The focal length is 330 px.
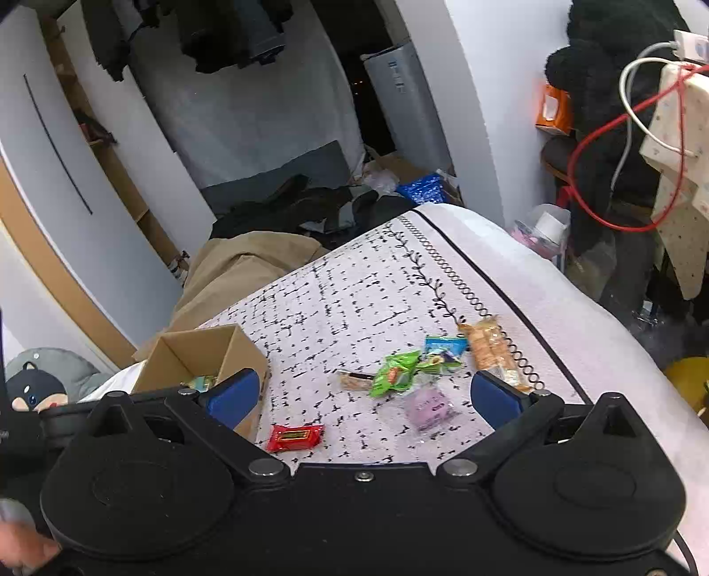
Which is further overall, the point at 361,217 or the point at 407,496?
the point at 361,217

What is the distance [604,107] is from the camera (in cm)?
46.1

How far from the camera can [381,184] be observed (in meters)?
1.76

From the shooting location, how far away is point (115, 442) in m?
0.05

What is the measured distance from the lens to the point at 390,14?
146.3 cm

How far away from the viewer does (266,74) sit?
1543 mm

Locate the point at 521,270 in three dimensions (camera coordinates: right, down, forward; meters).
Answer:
(0.195, -0.025, 0.377)

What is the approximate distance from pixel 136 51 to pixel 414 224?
194.1 cm

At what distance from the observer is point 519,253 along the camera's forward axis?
1.326ft

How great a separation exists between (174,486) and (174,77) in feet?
6.80

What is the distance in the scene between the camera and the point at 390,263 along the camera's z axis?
1.652 feet

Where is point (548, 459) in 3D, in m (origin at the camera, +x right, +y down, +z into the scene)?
(0.037, 0.034, 0.052)

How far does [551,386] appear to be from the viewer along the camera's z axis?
0.27 metres

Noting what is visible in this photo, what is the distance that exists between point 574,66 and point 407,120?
2.976ft

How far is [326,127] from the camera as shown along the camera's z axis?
182.0 centimetres

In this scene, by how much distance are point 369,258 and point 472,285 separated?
0.19 metres

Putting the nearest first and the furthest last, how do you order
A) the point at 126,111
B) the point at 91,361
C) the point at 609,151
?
the point at 609,151
the point at 91,361
the point at 126,111

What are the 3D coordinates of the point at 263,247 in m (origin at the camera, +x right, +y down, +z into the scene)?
(-0.300, -0.129, 0.954)

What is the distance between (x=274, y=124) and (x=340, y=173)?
1.675 ft

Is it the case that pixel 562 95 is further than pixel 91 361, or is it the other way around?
pixel 91 361

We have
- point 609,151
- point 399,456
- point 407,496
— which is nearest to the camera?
point 407,496

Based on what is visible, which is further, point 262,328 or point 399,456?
point 262,328

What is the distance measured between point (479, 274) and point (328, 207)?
1.24 meters
